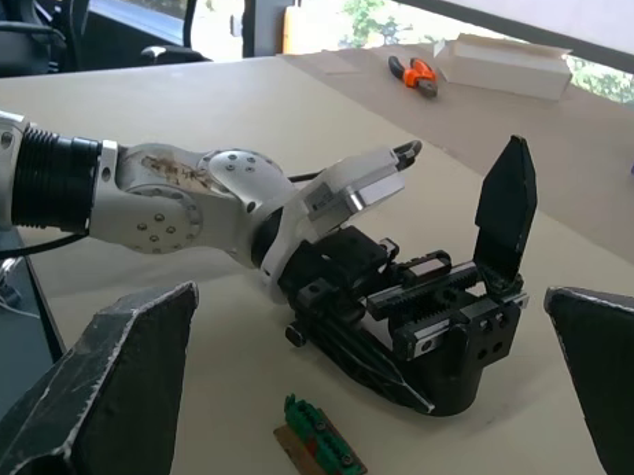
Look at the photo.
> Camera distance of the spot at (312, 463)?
24.7 centimeters.
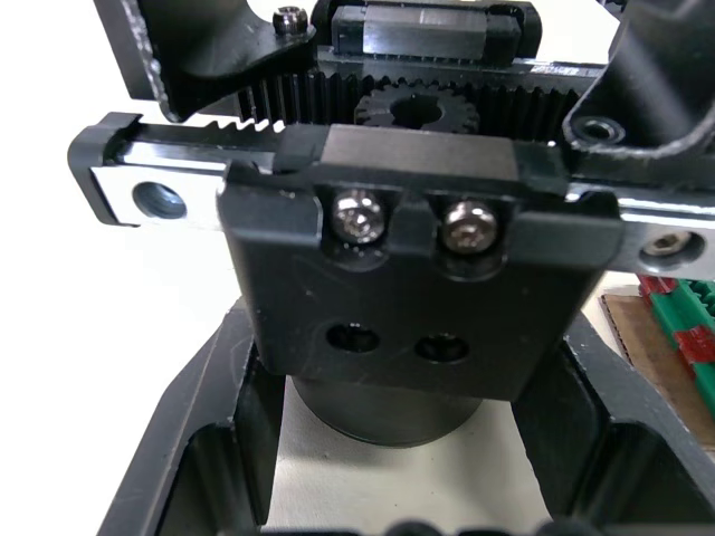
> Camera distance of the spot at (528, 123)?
7.5 centimeters.
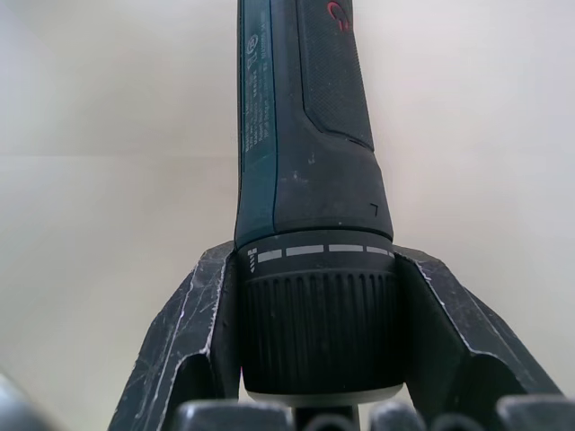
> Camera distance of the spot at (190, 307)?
6.5 centimeters.
